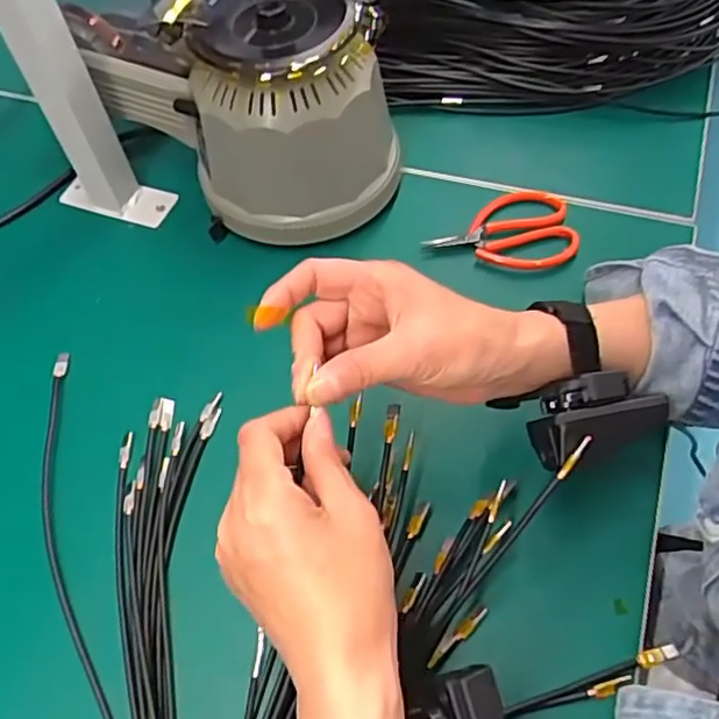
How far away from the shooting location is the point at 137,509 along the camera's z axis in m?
0.429

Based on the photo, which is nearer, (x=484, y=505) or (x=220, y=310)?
(x=484, y=505)

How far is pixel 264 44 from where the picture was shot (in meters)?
0.457

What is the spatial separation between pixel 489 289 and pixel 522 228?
0.176 ft

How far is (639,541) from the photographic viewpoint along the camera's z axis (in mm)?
394

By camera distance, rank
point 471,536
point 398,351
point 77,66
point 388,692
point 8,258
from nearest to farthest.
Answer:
point 388,692, point 398,351, point 471,536, point 77,66, point 8,258

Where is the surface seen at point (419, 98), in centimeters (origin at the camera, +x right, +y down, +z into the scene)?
(5.4, -23.6, 61.4)

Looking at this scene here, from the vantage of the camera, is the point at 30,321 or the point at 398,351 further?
the point at 30,321

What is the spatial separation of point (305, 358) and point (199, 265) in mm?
244

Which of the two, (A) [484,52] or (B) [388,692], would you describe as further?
(A) [484,52]

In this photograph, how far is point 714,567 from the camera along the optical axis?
1.178 feet

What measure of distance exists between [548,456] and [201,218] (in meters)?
0.347

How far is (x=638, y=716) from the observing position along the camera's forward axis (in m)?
0.308

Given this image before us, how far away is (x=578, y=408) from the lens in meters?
0.343

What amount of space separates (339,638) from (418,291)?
0.163m

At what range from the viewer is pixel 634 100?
59.6 cm

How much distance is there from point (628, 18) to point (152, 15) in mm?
393

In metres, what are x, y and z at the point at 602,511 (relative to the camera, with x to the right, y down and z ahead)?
(0.144, 0.090, 0.402)

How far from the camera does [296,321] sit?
33.8 cm

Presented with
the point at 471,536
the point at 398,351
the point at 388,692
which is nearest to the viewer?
the point at 388,692

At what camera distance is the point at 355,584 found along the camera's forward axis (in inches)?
10.59

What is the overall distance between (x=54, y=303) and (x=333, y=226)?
0.227 m

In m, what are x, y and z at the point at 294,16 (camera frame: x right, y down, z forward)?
(-0.044, -0.233, 0.463)
